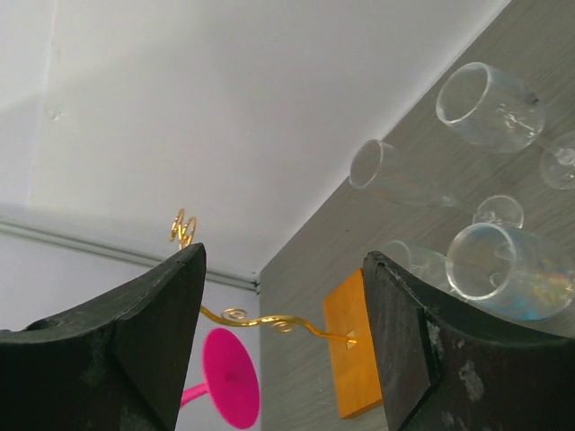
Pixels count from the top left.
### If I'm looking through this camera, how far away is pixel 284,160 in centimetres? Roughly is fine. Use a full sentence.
Pixel 284,160 sits 82 centimeters from the camera.

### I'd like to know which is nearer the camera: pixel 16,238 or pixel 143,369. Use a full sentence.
Of pixel 16,238 and pixel 143,369, the camera is closer to pixel 143,369.

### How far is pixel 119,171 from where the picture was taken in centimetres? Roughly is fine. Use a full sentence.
The z-distance from the camera to pixel 119,171 is 81 centimeters.

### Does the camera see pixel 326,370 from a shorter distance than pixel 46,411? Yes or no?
no

